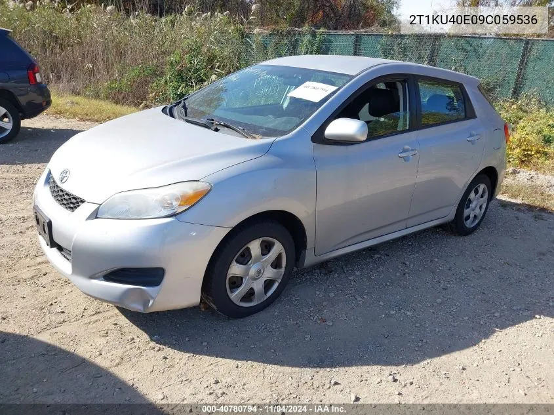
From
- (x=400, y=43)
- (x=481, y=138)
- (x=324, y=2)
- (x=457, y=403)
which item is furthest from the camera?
(x=324, y=2)

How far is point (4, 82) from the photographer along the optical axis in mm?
7488

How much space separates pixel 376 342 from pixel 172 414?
56.6 inches

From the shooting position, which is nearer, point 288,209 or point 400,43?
point 288,209

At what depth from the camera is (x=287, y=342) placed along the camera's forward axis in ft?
11.0

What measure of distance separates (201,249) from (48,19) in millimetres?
12832

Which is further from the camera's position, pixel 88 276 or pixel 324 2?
pixel 324 2

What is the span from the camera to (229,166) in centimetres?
323

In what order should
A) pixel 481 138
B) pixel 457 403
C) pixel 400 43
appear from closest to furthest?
pixel 457 403 → pixel 481 138 → pixel 400 43

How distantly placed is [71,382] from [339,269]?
2323 millimetres

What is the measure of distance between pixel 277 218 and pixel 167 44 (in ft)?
32.9

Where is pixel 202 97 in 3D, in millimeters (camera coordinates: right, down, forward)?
(-659, -980, 4539)

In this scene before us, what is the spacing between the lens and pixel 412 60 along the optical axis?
37.7ft

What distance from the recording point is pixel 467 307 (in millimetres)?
3979

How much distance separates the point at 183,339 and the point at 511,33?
14.5 metres

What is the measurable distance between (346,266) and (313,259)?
0.71 metres

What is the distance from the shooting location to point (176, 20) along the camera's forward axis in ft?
41.9

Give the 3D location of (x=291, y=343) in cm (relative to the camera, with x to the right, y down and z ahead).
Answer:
(9, 89, 334)

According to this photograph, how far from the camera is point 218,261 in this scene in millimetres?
3164

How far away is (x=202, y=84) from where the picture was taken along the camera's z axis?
37.7 feet

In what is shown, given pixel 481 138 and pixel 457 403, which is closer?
pixel 457 403

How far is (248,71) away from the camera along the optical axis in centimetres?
470

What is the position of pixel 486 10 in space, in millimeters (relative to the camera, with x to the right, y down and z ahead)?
(7736, -7276, 18875)
